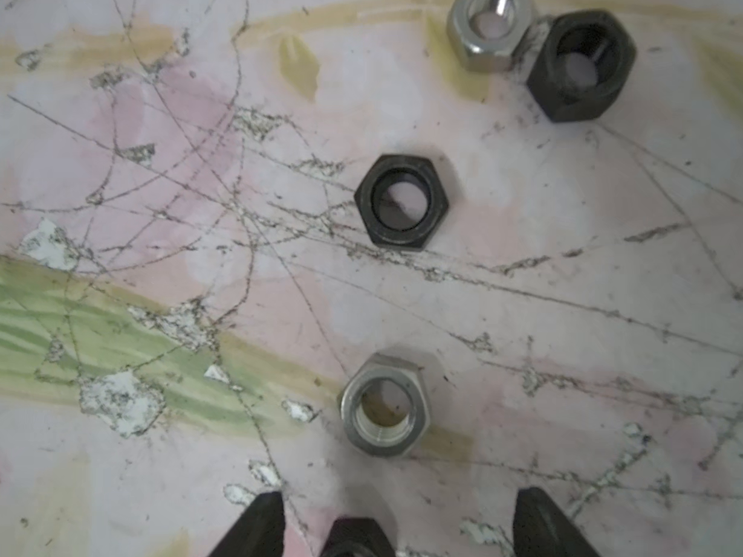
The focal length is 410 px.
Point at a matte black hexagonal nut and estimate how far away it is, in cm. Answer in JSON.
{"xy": [580, 70], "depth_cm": 11.8}
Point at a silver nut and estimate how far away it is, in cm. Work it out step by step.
Position in the image: (492, 8)
Endpoints: (453, 4), (523, 39)
Apparent size = sqrt((523 - 453)^2 + (39 - 4)^2) = 78 px
Real size ≈ 2.2 cm
Distance = focal length * real size / apparent size = 410 * 2.2 / 78 = 11.6 cm
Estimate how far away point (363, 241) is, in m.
0.122
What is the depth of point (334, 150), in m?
0.123
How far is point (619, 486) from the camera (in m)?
0.116
